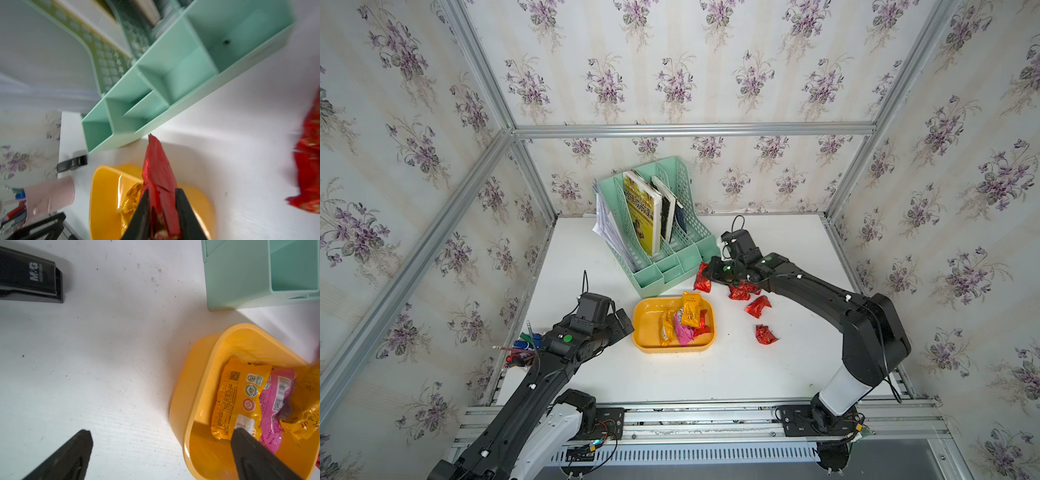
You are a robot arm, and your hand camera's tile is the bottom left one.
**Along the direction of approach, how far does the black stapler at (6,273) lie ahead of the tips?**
Looks like 5.8 cm.

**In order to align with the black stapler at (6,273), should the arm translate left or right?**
It's left for the black stapler at (6,273).

